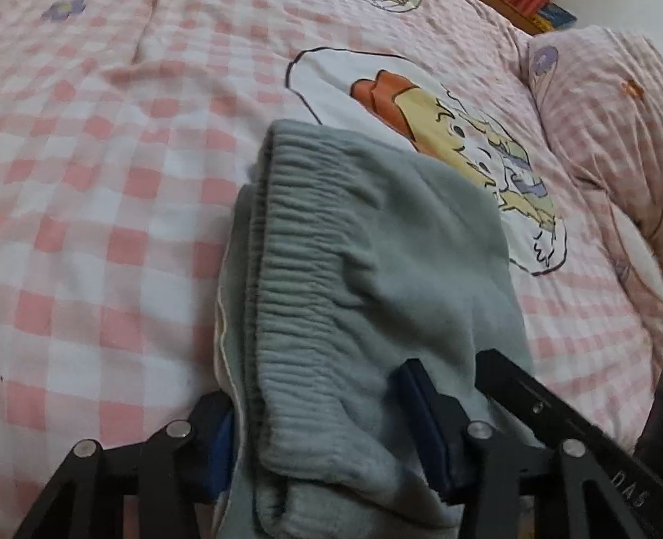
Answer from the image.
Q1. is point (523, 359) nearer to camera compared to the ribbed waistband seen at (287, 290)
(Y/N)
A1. N

